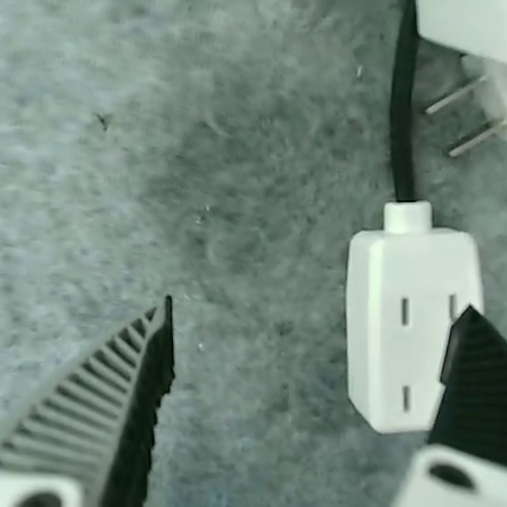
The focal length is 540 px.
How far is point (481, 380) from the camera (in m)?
0.09
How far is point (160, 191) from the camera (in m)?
0.11
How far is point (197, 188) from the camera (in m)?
0.11
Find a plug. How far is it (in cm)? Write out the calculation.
Position in the image: (414, 276)
Endpoints: (414, 203), (414, 430)
Apparent size = 430 − 203 = 227 px
Physical size ≈ 4.7 cm
Depth = focal length × physical size / apparent size = 540 × 4.7 / 227 = 11.2 cm
